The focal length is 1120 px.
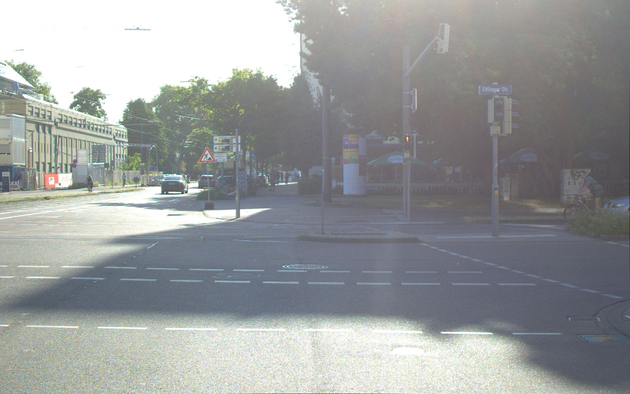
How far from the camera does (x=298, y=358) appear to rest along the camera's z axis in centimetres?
976

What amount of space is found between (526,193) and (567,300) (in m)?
35.5

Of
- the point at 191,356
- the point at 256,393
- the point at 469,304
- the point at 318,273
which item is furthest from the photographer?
the point at 318,273

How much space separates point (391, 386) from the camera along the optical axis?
8665 mm

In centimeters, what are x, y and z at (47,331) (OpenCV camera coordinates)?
(-264, 136, 1119)

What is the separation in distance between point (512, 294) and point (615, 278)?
112 inches

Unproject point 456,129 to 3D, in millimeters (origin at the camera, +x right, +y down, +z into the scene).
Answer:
(6015, -2638, 46966)

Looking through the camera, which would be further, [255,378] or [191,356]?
[191,356]

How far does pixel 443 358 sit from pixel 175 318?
12.0 ft

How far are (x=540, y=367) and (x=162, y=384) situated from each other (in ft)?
10.7

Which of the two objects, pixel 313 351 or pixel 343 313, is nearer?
pixel 313 351

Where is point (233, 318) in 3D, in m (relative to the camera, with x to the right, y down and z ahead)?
(-0.88, 1.37, 12.43)

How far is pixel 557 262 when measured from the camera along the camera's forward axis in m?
19.8

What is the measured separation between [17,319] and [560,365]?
5786 millimetres

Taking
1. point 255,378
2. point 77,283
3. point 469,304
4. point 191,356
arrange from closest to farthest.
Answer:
point 255,378
point 191,356
point 469,304
point 77,283

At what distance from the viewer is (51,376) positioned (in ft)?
28.6

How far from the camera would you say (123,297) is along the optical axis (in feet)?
46.3

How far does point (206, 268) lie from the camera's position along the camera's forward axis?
18449 mm

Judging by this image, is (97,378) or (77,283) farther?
(77,283)

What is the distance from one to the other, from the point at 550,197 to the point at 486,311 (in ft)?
119

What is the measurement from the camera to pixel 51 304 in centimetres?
1339

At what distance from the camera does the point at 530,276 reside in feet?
58.1

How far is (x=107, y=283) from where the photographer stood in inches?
627
